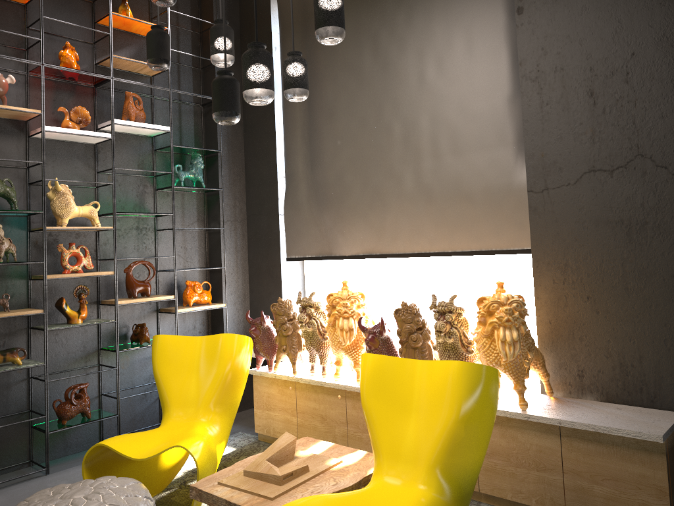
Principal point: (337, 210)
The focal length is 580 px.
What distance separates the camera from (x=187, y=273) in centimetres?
503

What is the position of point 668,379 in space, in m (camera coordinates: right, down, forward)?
(1.62, 0.83, 2.84)

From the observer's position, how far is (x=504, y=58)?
3.68 m

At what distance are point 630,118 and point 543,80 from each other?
0.52 meters

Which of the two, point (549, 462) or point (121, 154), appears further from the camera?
point (121, 154)

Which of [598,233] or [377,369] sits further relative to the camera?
[598,233]

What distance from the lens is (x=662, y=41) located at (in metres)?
2.89

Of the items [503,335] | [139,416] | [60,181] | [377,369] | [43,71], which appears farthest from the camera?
[139,416]

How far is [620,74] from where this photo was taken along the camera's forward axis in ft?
9.89

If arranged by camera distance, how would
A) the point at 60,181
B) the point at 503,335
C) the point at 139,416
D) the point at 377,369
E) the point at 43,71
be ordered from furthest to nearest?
the point at 139,416 → the point at 60,181 → the point at 43,71 → the point at 503,335 → the point at 377,369

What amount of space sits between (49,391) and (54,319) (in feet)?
1.62

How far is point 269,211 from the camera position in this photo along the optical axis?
5.13 meters

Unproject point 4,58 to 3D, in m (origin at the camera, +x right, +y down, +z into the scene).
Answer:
(-2.17, -1.00, 3.81)

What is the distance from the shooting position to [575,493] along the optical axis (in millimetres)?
2744

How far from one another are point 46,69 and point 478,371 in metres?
3.57

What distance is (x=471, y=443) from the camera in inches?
94.3

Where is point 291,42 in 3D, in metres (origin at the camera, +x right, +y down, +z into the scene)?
(-0.39, -1.44, 4.98)

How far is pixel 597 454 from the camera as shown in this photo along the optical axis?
8.80 feet

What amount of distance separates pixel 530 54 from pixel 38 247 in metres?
3.52

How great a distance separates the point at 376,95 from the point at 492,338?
2.12m

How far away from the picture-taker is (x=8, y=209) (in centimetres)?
401

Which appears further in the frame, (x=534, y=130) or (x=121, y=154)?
(x=121, y=154)

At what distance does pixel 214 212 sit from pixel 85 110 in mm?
1381
